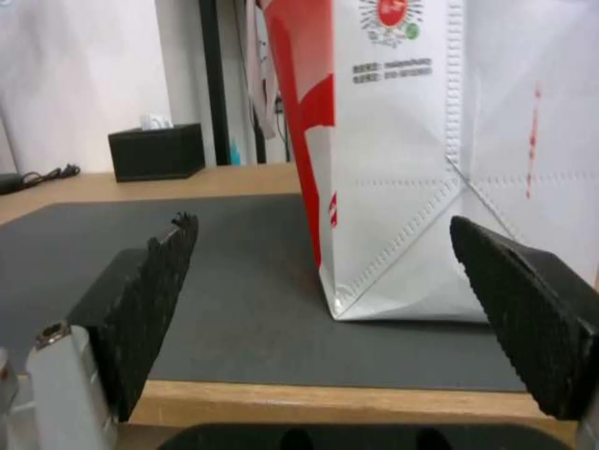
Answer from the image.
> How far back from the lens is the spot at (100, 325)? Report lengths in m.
0.073 meters.
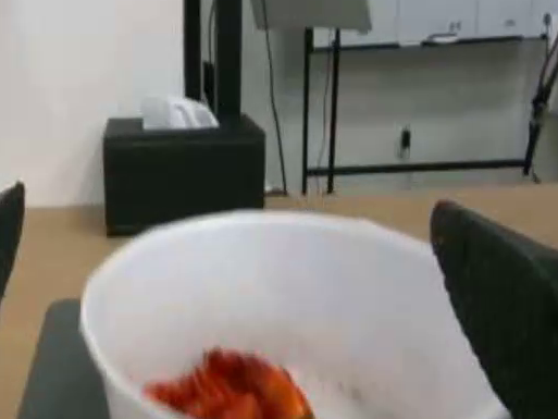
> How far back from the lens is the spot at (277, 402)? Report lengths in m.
0.324 meters.
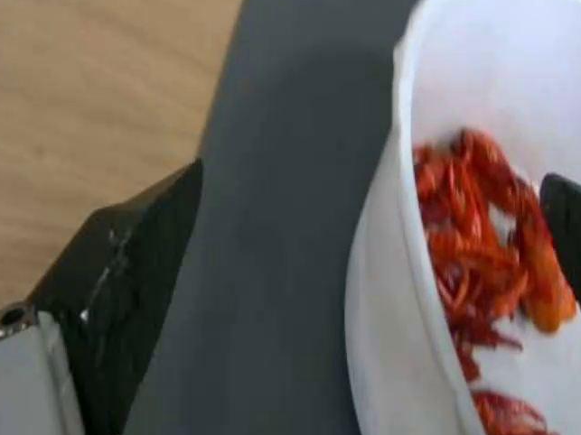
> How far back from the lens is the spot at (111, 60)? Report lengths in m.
0.225 meters.
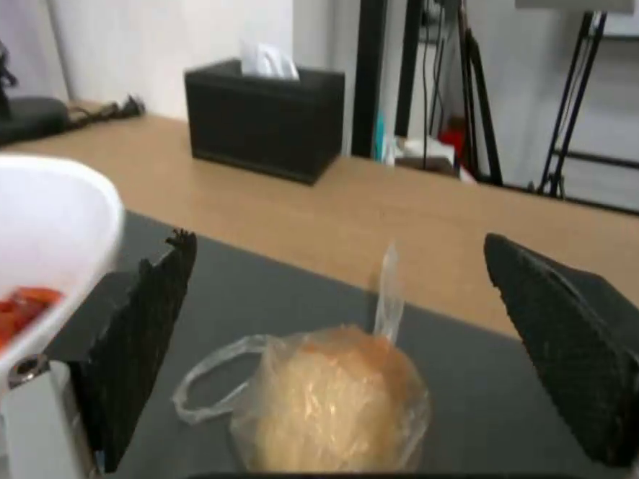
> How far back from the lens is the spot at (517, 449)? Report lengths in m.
0.213 meters.
